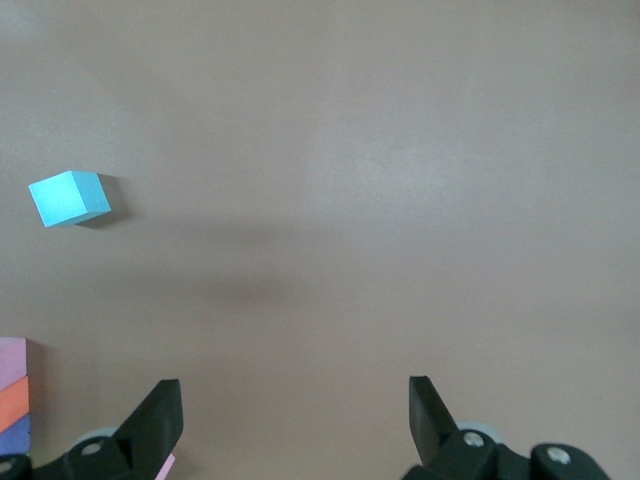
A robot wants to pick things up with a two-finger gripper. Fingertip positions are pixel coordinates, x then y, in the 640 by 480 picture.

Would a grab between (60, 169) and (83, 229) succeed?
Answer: Yes

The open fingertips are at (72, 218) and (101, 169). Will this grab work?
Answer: No

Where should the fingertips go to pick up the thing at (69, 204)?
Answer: [[62, 228], [82, 168]]

